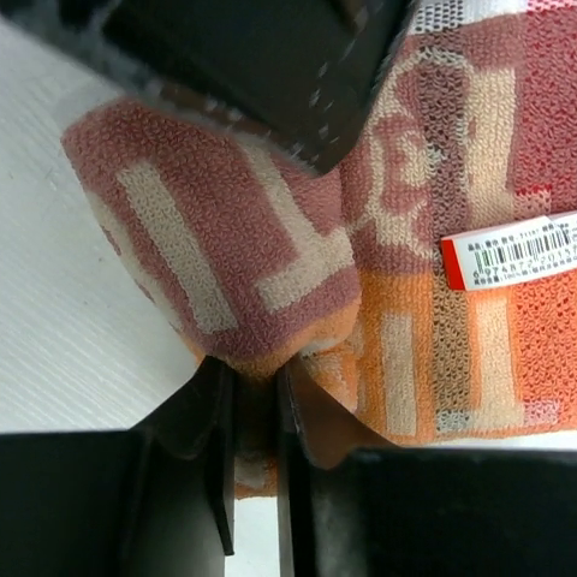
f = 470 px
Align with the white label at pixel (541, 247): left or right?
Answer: right
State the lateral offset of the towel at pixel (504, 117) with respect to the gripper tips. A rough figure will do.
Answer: right by 6 centimetres
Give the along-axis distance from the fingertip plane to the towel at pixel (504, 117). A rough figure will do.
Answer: 3 centimetres
